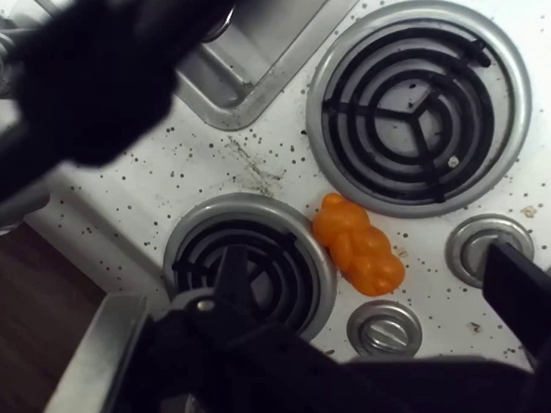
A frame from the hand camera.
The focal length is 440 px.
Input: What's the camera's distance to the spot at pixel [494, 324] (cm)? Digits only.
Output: 30.2
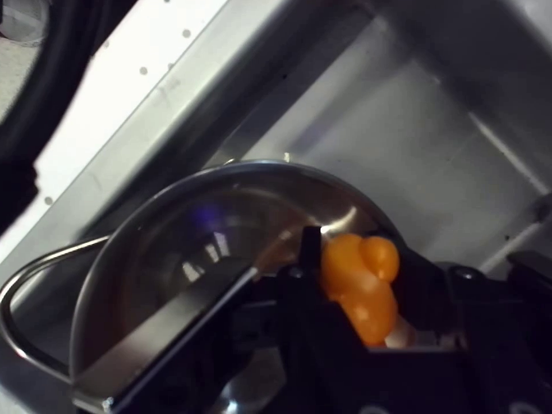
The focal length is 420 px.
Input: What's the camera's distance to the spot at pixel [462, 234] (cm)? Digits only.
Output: 19.5
